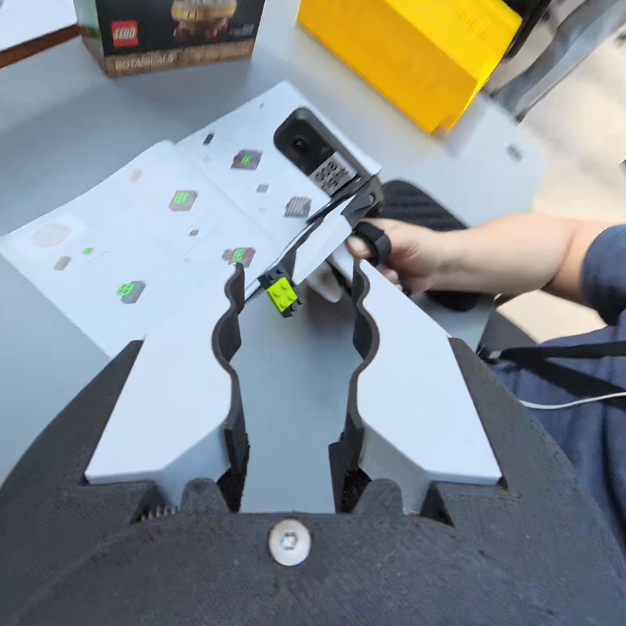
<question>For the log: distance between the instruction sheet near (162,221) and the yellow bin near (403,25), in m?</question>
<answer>~0.401 m</answer>
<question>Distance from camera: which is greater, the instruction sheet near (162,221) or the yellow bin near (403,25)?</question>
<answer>The yellow bin is further away.</answer>
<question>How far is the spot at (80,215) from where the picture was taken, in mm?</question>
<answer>The camera is 310 mm from the spot at (80,215).</answer>
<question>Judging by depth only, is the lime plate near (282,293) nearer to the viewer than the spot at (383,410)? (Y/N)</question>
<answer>N.</answer>
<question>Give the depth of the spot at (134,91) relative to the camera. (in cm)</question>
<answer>Somewhere near 37.3 cm.</answer>
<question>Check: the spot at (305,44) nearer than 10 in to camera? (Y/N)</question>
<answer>N.</answer>
